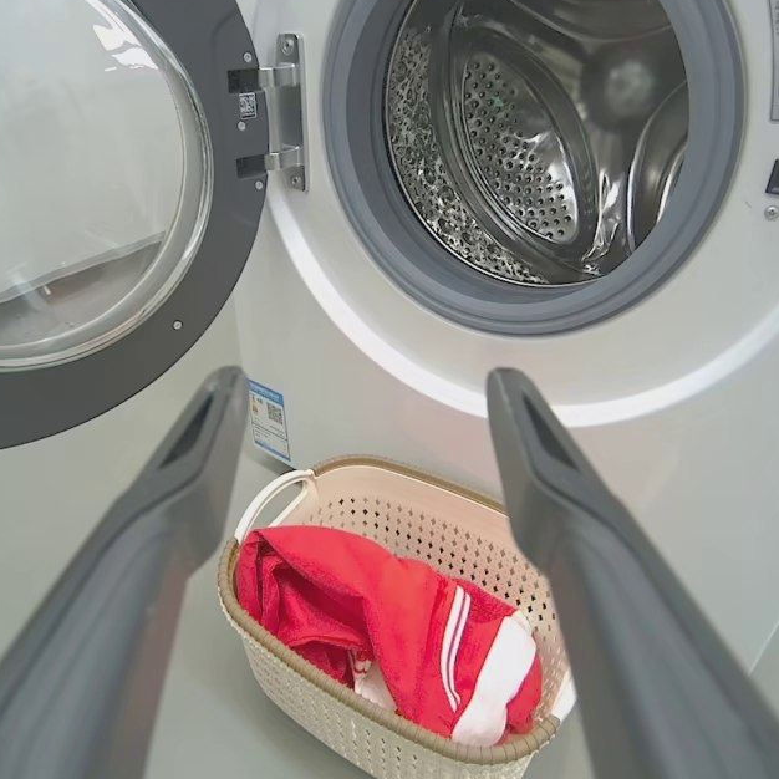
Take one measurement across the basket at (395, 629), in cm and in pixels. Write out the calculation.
Physical span ≈ 22.9 cm
Edges: (320, 739), (485, 499)
Span in the image = √((485 − 320)² + (739 − 499)²) = 291 px
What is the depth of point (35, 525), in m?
0.70
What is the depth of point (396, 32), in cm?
51.1
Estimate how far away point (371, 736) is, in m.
0.40
